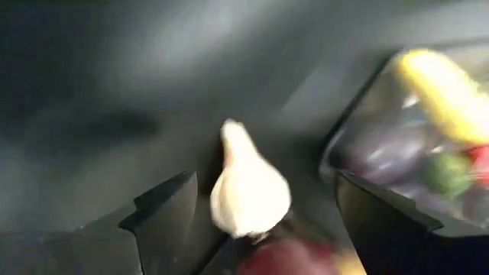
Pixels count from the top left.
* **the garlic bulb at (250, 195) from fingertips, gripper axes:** 0.008 meters left, 0.024 meters down and 0.027 meters forward.
